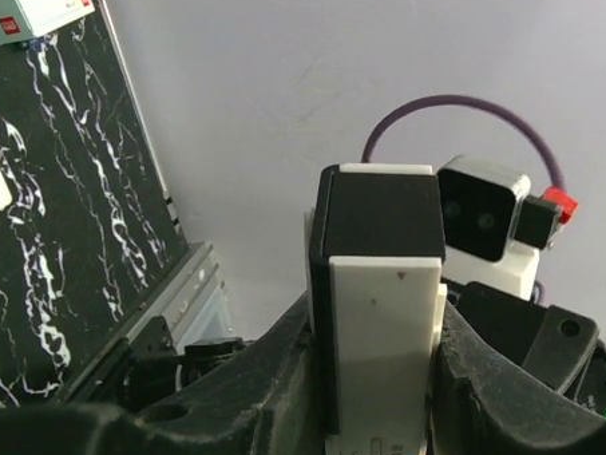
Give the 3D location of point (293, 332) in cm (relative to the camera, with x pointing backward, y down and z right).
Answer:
(-10.9, 2.0, -0.1)

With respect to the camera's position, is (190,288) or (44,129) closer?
(44,129)

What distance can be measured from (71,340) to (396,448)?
45.4 centimetres

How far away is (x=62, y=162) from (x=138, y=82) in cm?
25.0

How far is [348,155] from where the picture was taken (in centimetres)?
75.4

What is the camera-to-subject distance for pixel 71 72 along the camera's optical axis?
59.1 centimetres

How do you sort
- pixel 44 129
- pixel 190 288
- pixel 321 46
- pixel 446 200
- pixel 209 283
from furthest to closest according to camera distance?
pixel 209 283 → pixel 190 288 → pixel 321 46 → pixel 44 129 → pixel 446 200

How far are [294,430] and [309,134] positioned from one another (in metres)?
0.686

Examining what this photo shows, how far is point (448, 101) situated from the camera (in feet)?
2.295

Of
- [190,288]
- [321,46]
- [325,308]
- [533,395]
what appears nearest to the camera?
[533,395]

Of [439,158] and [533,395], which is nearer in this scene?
[533,395]

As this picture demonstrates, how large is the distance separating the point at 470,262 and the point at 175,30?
1.880 ft

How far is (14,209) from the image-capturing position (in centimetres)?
48.3

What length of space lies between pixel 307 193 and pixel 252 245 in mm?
115

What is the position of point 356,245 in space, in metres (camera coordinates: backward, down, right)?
(-0.095, 0.003, 0.009)

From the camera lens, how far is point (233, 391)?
83mm

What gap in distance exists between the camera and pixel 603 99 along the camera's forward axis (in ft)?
2.175

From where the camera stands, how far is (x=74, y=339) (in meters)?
0.525

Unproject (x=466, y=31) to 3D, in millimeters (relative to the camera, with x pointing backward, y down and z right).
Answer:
(-665, -232, 194)

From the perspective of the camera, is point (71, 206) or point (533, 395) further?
point (71, 206)

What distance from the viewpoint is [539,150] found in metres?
0.701

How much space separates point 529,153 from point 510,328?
1.749ft

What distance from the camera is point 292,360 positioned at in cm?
9.6
